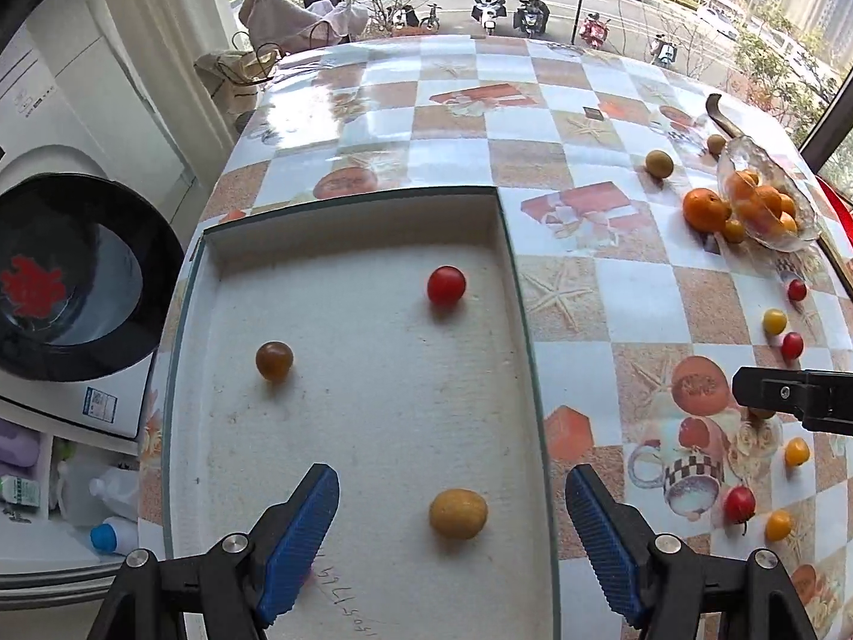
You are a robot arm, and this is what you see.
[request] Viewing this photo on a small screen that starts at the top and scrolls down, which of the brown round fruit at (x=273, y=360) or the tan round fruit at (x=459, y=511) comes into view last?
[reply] The tan round fruit.
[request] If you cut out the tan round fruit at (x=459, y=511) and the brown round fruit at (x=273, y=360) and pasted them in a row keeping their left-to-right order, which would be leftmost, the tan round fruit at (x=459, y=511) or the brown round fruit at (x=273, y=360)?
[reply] The brown round fruit.
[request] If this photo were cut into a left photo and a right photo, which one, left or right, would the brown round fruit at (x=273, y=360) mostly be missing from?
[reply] Right.
